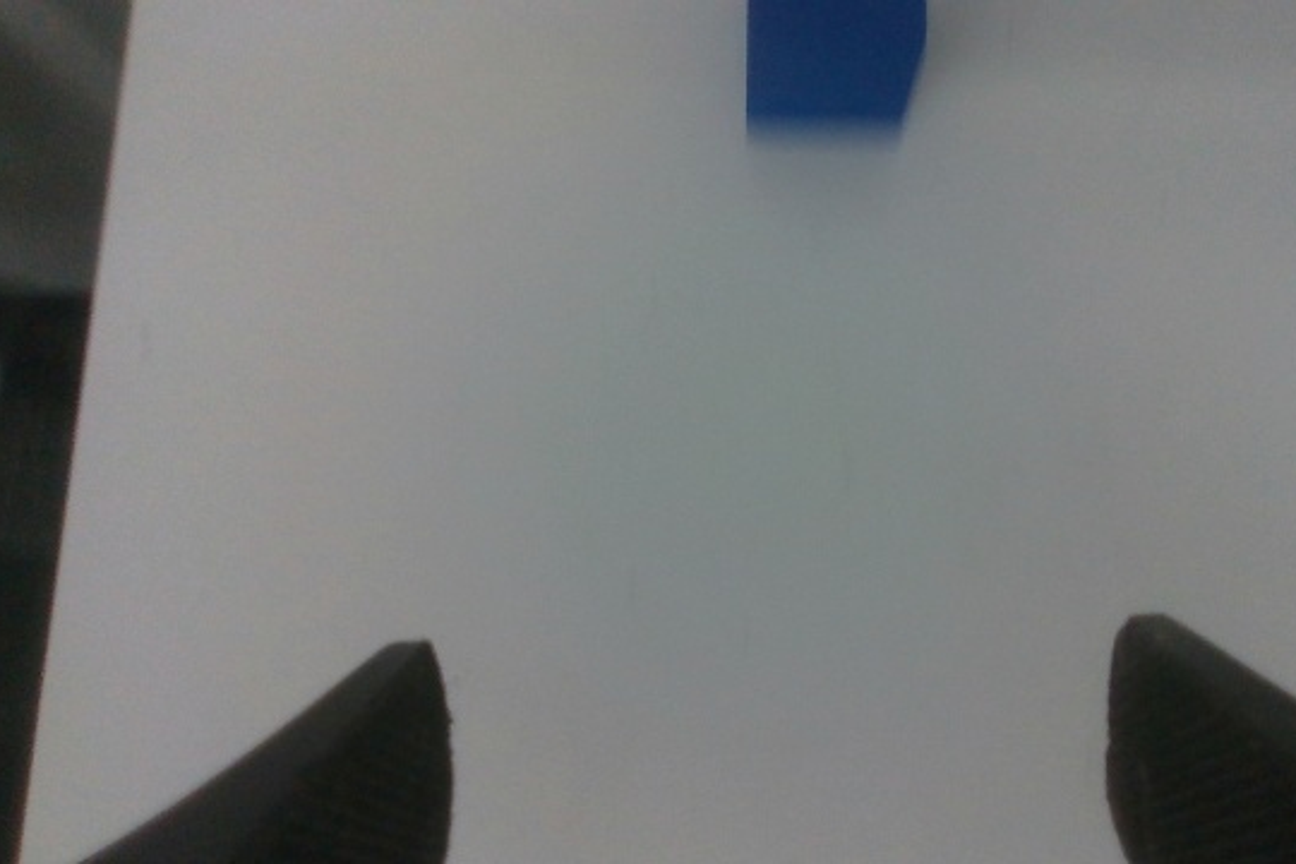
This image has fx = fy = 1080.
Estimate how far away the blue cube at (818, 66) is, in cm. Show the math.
Physical size ≈ 4.9 cm
Opposite edges: (747, 66), (920, 66)
Size in pixels = 920 - 747 = 173 px
Depth = focal length · physical size / size in pixels = 1080 · 4.9 / 173 = 30.6 cm
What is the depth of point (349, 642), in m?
0.320
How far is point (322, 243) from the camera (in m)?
0.346
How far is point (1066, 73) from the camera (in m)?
0.360
